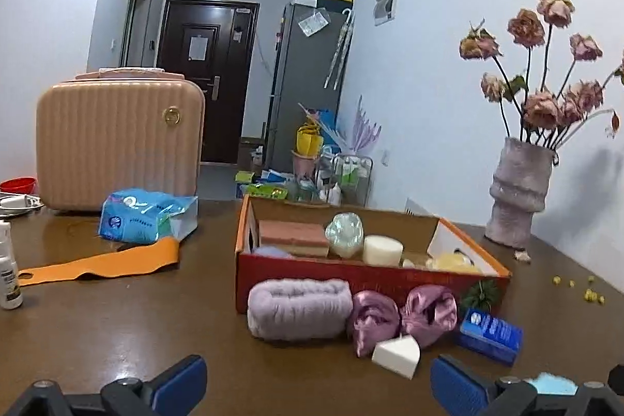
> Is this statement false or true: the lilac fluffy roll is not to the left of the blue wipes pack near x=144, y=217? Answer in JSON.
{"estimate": "true"}
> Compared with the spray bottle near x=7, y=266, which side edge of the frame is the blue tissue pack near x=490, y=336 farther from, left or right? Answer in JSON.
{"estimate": "left"}
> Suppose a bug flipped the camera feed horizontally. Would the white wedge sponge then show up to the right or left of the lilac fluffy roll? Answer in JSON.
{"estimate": "left"}
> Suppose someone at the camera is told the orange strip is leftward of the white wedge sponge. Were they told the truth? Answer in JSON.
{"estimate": "yes"}
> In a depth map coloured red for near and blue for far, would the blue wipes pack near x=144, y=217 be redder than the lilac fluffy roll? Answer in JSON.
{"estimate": "no"}
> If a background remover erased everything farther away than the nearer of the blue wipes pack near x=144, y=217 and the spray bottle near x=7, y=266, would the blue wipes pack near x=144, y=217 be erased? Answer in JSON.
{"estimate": "yes"}
